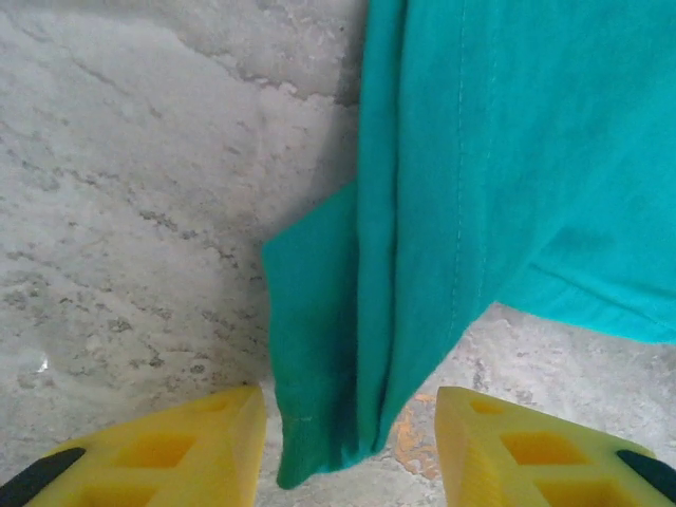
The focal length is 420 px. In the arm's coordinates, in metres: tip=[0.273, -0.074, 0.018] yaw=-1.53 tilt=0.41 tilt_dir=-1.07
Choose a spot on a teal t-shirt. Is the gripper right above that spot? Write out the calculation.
Teal t-shirt: at (349, 359)
Where the gripper would land: (348, 410)
Error right in the picture ~ 0.000 m
Error up in the picture ~ 0.011 m
Picture right, in the arm's axes = (cos(yaw), sin(yaw)) = (cos(-1.53), sin(-1.53)) = (0.041, -0.999)
Picture up, in the arm's axes = (-sin(yaw), cos(yaw)) = (0.999, 0.041)
Move = error right * picture right + error up * picture up = 0.000 * (0.041, -0.999) + 0.011 * (0.999, 0.041) = (0.011, 0.000) m
Goal = tip + move = (0.273, -0.074) + (0.011, 0.000) = (0.284, -0.074) m
Distance to move = sqrt(0.011**2 + 0.000**2) = 0.011 m
Lined up (within 0.02 m)? 0.011 < 0.02, so yes
